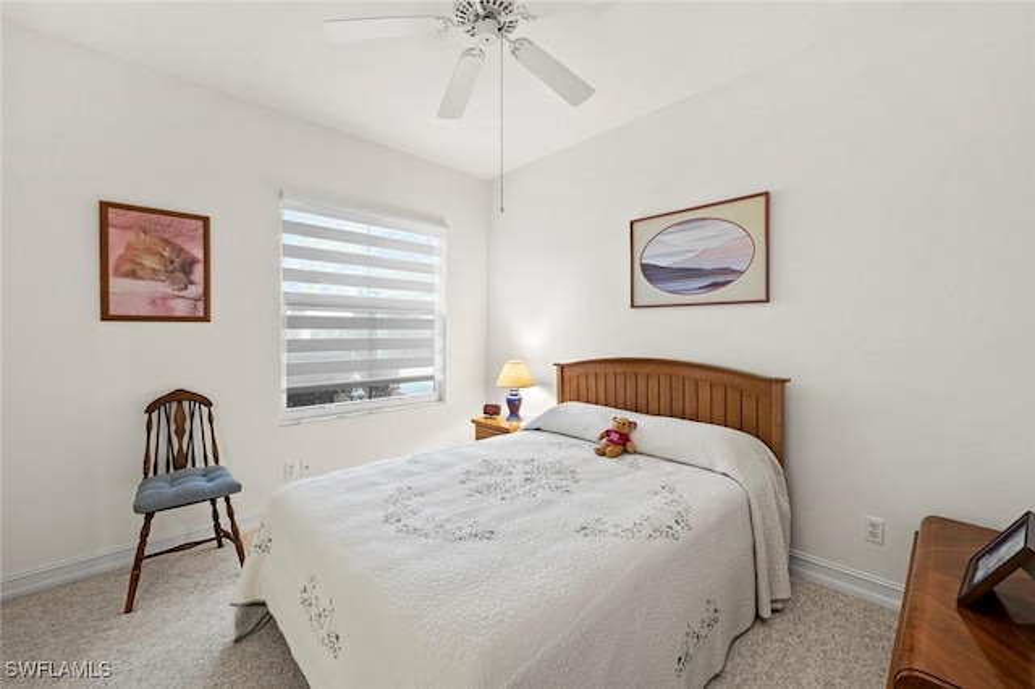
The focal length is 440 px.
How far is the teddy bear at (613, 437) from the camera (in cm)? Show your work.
Opposite edges: (594, 448), (634, 448)
Real span ≈ 21.7 cm
Apparent span = 634 - 594 = 40 px
Depth = focal length × real span / apparent span = 440 × 21.7 / 40 = 238.7 cm
